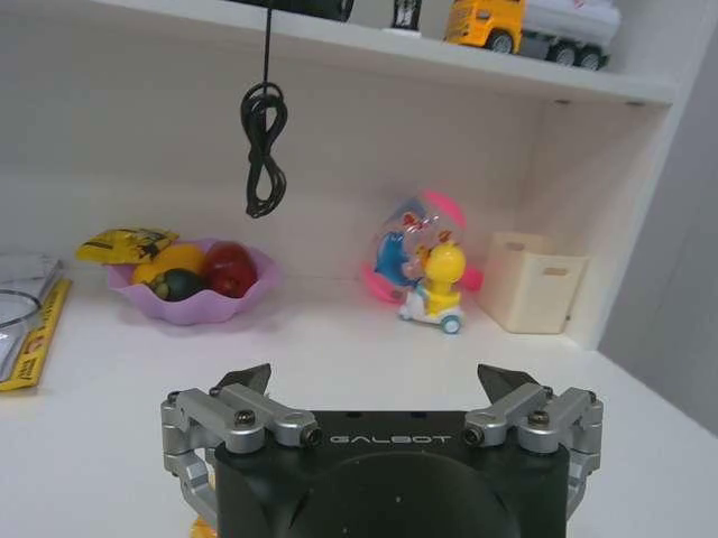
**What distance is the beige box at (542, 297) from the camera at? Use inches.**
23.2 inches

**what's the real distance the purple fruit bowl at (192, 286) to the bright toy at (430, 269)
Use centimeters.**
29.7 centimeters

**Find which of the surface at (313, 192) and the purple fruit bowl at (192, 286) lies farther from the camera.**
the surface at (313, 192)

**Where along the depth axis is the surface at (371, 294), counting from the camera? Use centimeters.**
68.3 centimeters

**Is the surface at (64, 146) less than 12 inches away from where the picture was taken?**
no

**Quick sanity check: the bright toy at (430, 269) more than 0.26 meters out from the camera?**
yes

